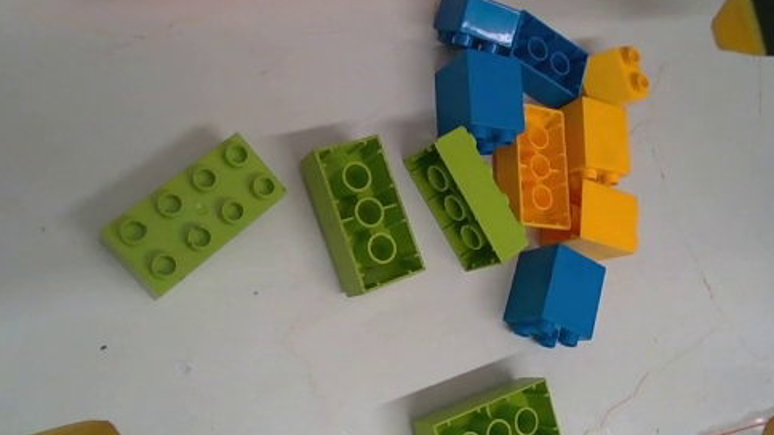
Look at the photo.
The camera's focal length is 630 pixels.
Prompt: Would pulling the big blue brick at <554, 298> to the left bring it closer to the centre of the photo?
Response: yes

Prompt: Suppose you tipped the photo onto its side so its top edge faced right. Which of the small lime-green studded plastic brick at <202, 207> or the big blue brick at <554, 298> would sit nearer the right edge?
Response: the small lime-green studded plastic brick

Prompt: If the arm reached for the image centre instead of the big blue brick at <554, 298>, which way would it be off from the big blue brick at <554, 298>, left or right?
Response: left

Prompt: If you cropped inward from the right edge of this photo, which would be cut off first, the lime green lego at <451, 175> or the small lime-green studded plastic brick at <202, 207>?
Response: the lime green lego

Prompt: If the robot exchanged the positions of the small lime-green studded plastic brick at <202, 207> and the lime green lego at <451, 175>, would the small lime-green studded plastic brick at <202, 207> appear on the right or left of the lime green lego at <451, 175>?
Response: right

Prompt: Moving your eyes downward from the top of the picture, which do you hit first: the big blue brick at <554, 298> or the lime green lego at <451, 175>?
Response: the lime green lego

